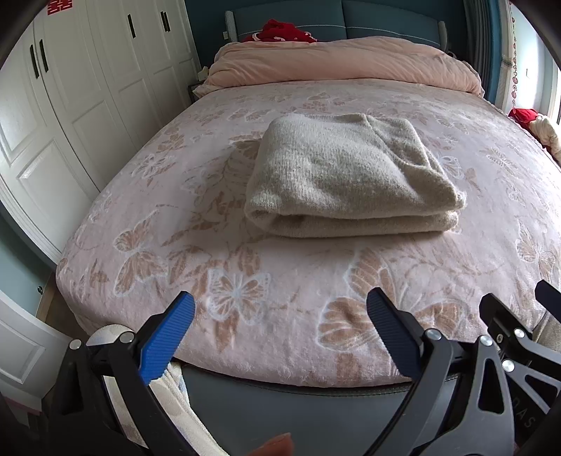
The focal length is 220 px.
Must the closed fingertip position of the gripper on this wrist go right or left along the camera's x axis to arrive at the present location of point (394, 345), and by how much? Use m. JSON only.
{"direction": "right", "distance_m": 0.050}

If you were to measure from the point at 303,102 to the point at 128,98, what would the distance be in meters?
1.246

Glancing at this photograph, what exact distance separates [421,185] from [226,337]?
25.4 cm

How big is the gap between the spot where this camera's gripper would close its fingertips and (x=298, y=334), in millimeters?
77

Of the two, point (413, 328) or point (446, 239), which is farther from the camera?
point (446, 239)

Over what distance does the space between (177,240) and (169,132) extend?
494 millimetres

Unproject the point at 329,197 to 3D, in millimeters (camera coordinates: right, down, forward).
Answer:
(50, -32, 208)

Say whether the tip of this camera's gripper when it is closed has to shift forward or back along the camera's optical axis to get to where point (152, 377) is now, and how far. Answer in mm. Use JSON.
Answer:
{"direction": "back", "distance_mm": 74}

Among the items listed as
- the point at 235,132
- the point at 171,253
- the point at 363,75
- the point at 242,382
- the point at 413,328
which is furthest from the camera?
the point at 363,75

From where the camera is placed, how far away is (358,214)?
0.681 feet

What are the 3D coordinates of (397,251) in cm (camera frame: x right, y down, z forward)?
(12.8, 2.3, 20.7)

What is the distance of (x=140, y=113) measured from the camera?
3.654 ft

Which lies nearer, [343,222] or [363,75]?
[343,222]

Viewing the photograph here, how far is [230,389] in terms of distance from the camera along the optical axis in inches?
6.44

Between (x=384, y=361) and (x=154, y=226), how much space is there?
1.116ft

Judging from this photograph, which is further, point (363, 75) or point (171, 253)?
point (363, 75)

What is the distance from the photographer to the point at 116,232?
0.293 m

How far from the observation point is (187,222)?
285mm

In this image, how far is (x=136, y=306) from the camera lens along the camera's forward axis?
0.673ft

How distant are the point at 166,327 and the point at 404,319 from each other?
102 millimetres

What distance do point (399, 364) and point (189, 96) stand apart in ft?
7.458

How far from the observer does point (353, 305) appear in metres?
0.185

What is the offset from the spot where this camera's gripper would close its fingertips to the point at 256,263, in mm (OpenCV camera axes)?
(-24, 1, 99)

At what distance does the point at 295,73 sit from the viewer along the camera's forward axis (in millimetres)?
826

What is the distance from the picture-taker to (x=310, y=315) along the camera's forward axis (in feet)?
0.611

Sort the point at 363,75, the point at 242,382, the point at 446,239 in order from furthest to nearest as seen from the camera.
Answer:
the point at 363,75 → the point at 446,239 → the point at 242,382

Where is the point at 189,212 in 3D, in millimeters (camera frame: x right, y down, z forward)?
(-133, -26, 299)
